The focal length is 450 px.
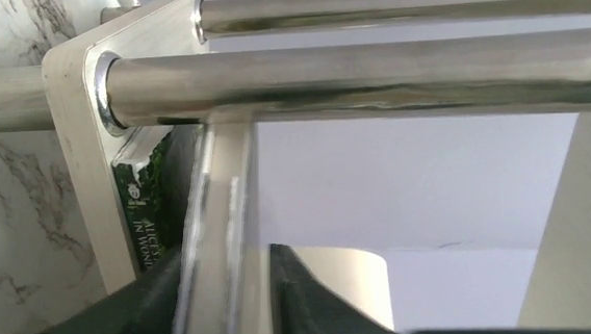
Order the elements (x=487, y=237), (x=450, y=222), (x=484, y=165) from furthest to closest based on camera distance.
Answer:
(x=487, y=237)
(x=450, y=222)
(x=484, y=165)

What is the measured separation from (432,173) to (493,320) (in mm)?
378

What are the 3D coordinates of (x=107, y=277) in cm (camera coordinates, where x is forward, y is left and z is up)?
(17.9, 7.9, -4.6)

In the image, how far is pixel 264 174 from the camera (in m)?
0.672

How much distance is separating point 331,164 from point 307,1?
0.367 meters

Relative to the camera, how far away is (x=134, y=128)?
17.1 cm

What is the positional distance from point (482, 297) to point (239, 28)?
30.58 inches

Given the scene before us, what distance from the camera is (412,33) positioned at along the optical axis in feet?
1.387

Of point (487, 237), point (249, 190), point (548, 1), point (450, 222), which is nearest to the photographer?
point (249, 190)

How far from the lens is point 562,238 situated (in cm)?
37.0

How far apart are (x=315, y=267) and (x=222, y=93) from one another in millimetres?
478

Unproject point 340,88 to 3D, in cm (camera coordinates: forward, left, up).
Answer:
(15.5, -1.5, 2.6)

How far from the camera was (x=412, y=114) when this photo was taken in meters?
0.157

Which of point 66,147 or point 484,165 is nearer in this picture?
point 66,147

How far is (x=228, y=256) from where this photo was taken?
12.0cm

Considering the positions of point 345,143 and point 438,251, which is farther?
point 438,251

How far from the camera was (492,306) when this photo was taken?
0.873 metres

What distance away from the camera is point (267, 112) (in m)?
0.159

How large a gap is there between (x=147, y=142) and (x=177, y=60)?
3.4 centimetres

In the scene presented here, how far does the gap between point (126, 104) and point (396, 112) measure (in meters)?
0.094

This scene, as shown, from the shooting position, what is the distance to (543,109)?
0.525 feet

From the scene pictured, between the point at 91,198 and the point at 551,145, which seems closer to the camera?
the point at 91,198

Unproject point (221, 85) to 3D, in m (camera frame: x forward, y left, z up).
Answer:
(0.154, 0.026, 0.027)
